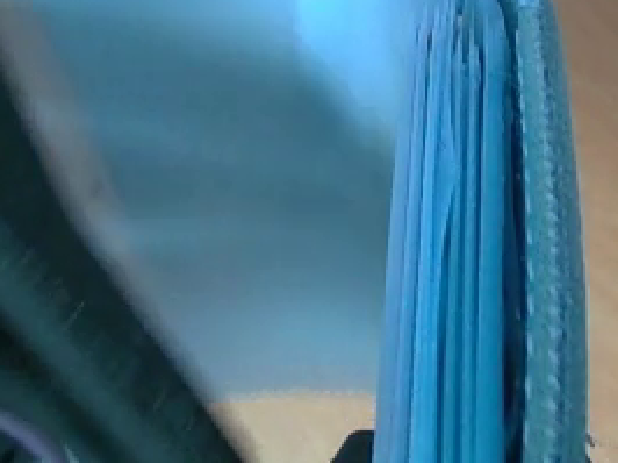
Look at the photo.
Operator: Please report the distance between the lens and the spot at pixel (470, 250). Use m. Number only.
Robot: 0.080
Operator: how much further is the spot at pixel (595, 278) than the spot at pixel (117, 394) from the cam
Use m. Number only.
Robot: 0.254
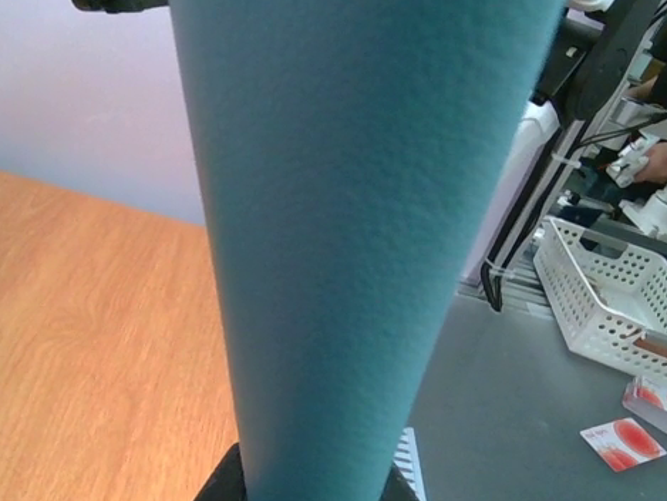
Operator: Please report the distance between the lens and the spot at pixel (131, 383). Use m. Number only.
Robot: 0.490
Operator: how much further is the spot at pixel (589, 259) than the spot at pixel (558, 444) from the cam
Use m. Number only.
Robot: 0.381
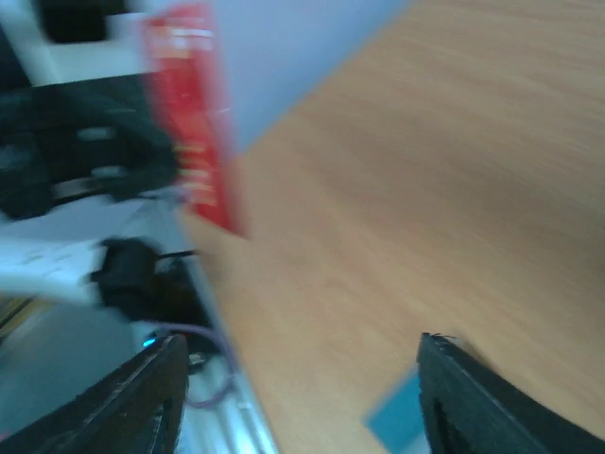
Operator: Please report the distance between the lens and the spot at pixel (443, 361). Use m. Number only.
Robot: 0.082
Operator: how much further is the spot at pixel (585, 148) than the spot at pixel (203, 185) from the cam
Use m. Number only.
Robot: 0.209
